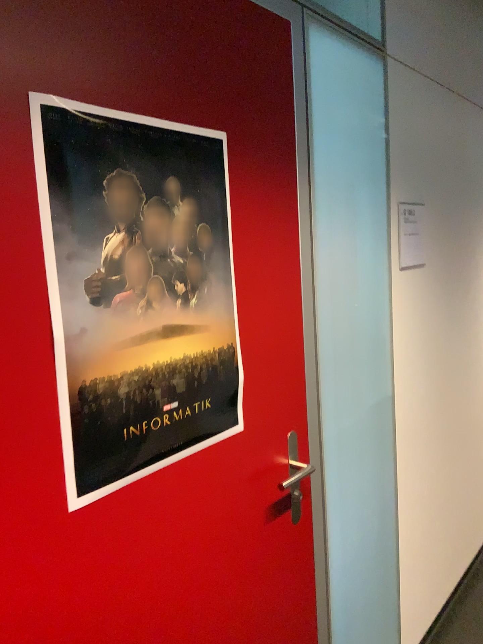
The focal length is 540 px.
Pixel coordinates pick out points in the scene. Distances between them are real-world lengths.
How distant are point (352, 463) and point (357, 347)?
1.12ft

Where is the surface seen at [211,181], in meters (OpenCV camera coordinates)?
(-0.06, -0.26, 1.05)

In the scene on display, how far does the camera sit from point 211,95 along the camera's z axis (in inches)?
41.6

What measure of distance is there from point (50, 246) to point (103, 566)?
1.73 feet

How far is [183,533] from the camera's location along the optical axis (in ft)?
3.40

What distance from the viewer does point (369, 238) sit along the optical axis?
1.64 metres

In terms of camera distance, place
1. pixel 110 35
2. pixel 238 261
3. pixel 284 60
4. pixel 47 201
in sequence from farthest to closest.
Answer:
pixel 284 60
pixel 238 261
pixel 110 35
pixel 47 201

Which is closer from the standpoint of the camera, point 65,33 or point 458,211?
point 65,33

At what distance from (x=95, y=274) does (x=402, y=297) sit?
4.04ft

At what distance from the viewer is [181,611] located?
104cm

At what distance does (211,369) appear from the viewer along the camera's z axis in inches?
41.9

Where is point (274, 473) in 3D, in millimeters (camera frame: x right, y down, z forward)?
(80, 375, 1276)

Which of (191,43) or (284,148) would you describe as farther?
(284,148)

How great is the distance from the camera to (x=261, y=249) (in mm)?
1200

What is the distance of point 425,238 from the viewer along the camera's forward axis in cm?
207

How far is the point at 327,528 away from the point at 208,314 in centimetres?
77

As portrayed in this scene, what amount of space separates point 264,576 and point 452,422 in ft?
4.21

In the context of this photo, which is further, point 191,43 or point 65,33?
point 191,43

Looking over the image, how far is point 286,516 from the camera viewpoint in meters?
1.31

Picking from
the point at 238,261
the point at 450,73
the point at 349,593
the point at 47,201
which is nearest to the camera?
the point at 47,201

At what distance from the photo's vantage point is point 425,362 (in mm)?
2129

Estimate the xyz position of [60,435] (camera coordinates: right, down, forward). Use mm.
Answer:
(-273, 182, 815)

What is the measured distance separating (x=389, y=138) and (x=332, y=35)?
411 mm
